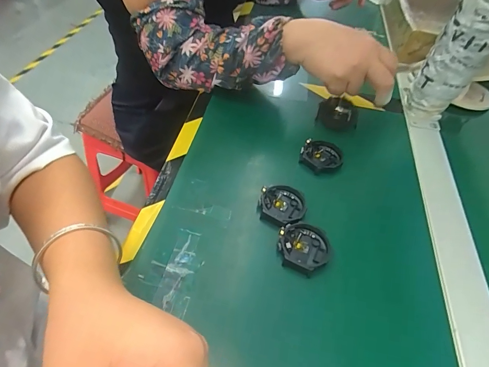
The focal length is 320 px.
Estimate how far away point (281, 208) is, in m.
0.339
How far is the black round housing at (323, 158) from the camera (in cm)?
39.7
